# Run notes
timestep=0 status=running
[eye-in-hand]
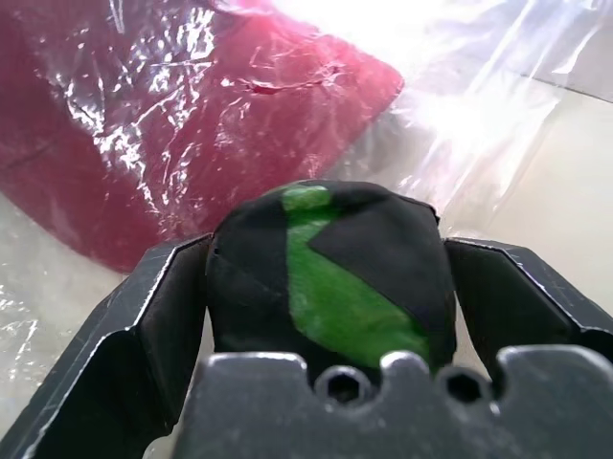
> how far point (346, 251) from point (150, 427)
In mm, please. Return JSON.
{"estimate_mm": 48}
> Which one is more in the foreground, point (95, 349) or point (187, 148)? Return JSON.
{"estimate": "point (95, 349)"}
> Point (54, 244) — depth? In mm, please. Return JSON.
{"estimate_mm": 116}
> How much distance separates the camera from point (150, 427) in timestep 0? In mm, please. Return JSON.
{"estimate_mm": 64}
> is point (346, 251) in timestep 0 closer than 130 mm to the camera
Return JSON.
{"estimate": true}
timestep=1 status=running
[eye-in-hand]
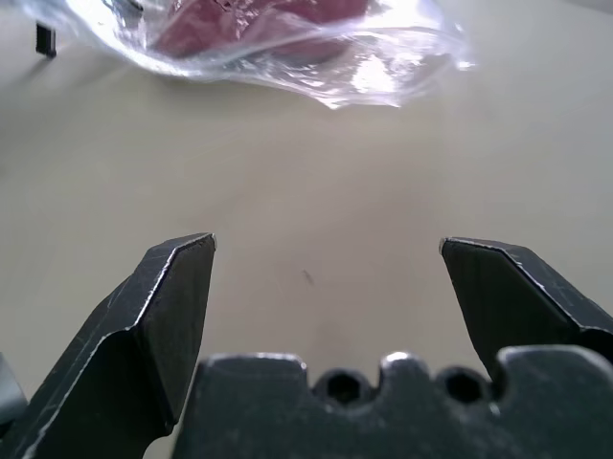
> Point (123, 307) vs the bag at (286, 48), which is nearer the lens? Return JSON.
{"estimate": "point (123, 307)"}
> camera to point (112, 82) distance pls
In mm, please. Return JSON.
{"estimate_mm": 299}
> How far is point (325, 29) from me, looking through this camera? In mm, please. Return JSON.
{"estimate_mm": 246}
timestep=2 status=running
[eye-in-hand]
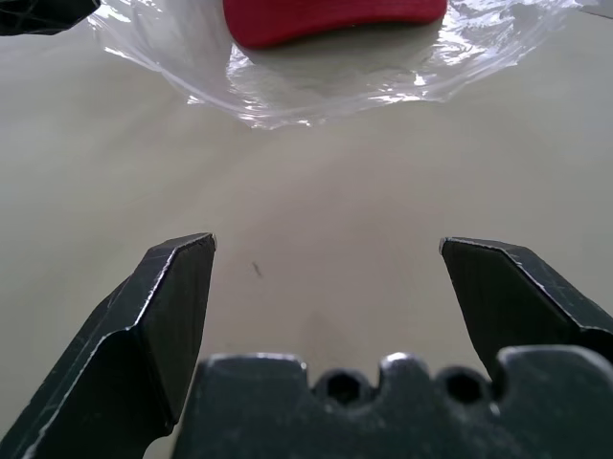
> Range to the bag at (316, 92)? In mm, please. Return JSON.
{"estimate_mm": 241}
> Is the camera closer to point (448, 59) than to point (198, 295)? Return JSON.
{"estimate": false}
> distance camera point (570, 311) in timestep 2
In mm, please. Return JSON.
{"estimate_mm": 61}
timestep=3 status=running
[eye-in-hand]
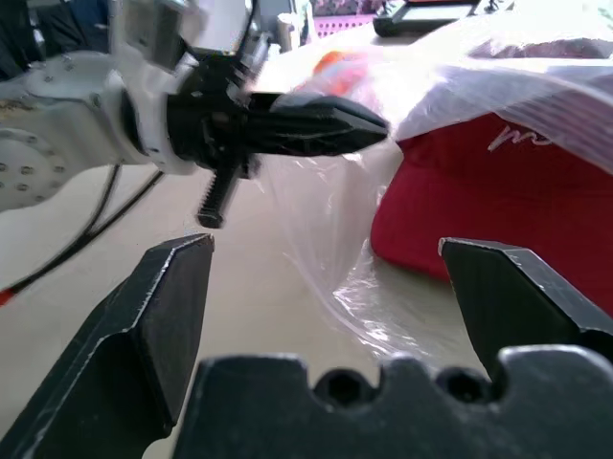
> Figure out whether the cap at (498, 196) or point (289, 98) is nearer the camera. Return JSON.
{"estimate": "point (289, 98)"}
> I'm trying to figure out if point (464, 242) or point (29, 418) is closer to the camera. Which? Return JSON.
{"estimate": "point (29, 418)"}
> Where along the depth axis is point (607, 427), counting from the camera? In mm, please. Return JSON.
{"estimate_mm": 45}
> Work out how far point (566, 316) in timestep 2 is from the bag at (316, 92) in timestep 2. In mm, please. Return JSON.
{"estimate_mm": 210}
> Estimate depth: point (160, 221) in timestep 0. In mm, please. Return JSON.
{"estimate_mm": 99}
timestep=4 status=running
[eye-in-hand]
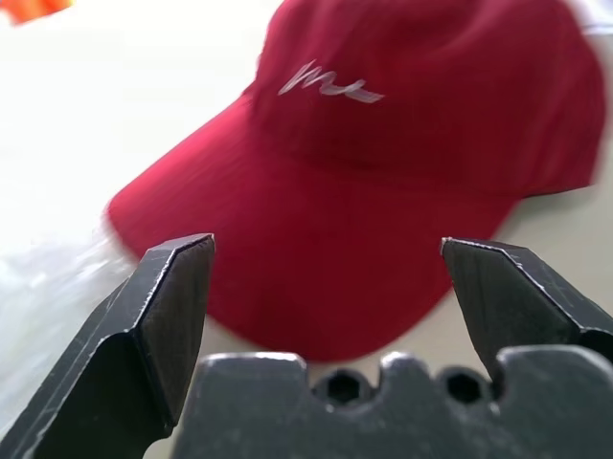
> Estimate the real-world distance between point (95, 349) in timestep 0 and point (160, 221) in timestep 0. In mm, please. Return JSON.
{"estimate_mm": 48}
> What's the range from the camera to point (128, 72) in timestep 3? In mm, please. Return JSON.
{"estimate_mm": 181}
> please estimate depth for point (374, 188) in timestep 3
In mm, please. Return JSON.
{"estimate_mm": 316}
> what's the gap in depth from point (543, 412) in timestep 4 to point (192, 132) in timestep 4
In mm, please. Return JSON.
{"estimate_mm": 207}
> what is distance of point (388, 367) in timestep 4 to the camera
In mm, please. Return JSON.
{"estimate_mm": 56}
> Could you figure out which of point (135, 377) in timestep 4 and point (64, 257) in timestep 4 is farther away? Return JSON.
{"estimate": "point (64, 257) in timestep 4"}
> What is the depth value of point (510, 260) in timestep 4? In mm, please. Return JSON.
{"estimate_mm": 73}
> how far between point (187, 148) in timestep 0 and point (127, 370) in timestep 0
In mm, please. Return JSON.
{"estimate_mm": 62}
